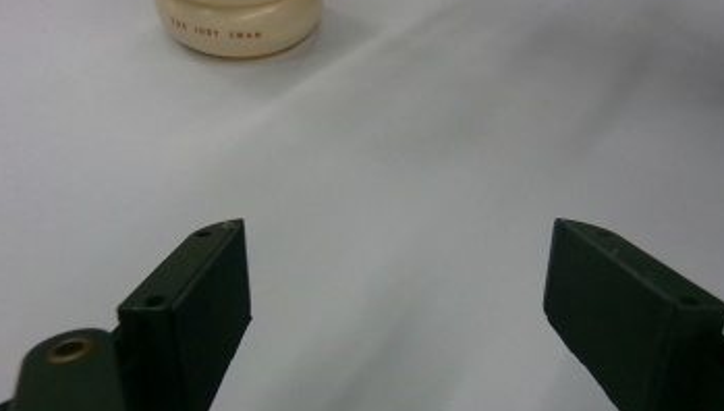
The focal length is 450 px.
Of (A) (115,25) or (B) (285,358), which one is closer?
(B) (285,358)

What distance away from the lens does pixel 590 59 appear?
307 millimetres

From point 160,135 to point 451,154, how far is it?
150mm

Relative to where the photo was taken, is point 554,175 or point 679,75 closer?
point 554,175

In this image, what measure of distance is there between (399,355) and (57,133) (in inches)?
7.91

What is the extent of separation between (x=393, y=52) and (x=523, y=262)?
0.165 meters

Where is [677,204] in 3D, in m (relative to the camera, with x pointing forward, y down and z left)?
(0.226, 0.000, -0.160)

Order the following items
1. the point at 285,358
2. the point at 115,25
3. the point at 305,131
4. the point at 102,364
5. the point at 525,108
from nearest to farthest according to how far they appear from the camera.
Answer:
the point at 102,364 → the point at 285,358 → the point at 305,131 → the point at 525,108 → the point at 115,25

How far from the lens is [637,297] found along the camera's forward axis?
7.5 centimetres

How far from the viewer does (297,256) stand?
19.1 cm

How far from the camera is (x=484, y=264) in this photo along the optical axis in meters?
0.195

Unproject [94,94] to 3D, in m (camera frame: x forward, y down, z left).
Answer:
(0.248, -0.061, 0.147)

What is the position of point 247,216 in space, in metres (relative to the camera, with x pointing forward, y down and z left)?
(0.202, 0.005, 0.051)

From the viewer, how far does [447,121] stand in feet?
0.835

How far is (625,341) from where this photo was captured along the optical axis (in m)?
0.077

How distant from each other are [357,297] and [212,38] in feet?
0.570

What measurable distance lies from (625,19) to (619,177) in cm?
18.1

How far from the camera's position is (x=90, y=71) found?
0.261 m

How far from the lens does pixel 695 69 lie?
0.308 metres

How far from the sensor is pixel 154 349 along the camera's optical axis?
0.067 m

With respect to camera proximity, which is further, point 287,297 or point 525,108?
point 525,108

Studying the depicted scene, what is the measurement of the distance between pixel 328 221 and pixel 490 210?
7.7cm

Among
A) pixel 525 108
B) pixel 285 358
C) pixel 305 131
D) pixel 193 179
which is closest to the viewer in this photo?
pixel 285 358
